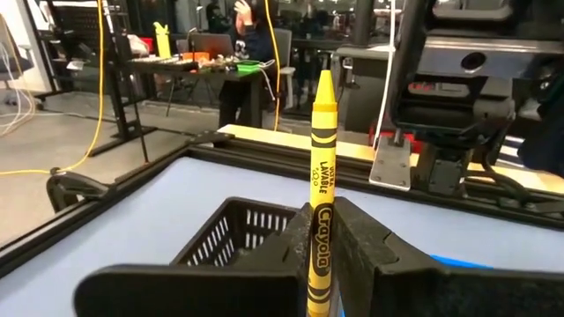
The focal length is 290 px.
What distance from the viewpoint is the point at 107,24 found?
1.691 metres

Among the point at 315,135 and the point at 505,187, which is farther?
the point at 505,187

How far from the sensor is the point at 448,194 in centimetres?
34.1

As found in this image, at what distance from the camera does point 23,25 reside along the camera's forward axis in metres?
3.193

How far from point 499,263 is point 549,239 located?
8.1 centimetres

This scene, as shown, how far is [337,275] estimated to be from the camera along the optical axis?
80mm

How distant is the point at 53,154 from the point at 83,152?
22.1cm

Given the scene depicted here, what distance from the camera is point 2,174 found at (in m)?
1.982

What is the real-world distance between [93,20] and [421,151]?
2.036 m

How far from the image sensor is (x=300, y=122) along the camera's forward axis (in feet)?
9.797

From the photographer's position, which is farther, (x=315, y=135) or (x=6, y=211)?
(x=6, y=211)

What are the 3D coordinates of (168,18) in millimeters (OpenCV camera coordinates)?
(-1293, -1590, 3160)

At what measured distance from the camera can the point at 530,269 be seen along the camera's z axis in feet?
0.842

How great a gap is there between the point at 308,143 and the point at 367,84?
1.725ft

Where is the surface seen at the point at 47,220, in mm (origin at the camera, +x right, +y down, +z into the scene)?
(-240, 60, 285)

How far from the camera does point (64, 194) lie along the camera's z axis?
0.327 m

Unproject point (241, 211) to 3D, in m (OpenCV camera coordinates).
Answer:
(-0.039, 0.046, 0.263)

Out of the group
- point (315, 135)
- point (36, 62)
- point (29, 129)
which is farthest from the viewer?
point (36, 62)

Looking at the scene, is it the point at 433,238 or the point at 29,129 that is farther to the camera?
the point at 29,129

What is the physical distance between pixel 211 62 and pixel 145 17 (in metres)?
1.343

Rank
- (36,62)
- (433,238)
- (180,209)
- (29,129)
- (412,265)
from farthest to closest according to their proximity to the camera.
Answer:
(36,62) > (29,129) > (180,209) > (433,238) > (412,265)

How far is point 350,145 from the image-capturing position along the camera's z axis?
1.640 feet

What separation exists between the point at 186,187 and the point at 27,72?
4.364 meters
